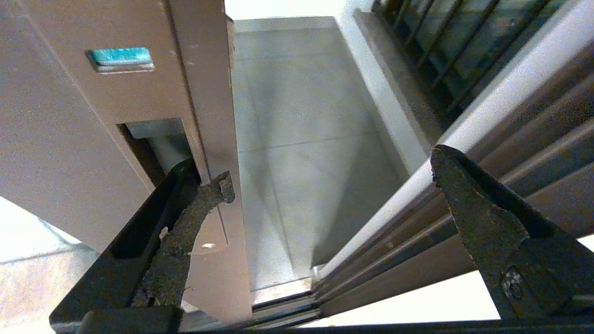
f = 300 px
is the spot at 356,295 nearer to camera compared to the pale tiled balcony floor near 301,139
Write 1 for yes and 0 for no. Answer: 1
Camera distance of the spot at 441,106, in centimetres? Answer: About 111.0 centimetres.
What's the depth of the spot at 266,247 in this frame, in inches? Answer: About 46.2 inches.
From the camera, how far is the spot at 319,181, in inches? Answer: About 52.2 inches.
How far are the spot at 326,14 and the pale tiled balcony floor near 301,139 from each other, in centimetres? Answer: About 91.0 centimetres.
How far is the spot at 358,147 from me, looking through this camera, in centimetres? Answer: About 142.4 centimetres.
